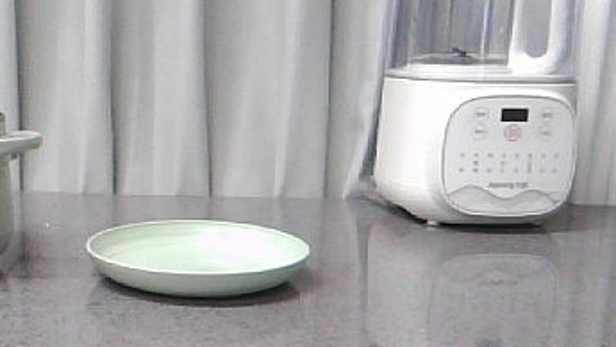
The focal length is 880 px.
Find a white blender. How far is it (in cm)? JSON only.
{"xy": [477, 110], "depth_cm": 95.9}
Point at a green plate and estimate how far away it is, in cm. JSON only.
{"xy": [179, 256], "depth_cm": 82.6}
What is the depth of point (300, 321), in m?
0.680
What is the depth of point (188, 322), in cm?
66.6
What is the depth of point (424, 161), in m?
0.997
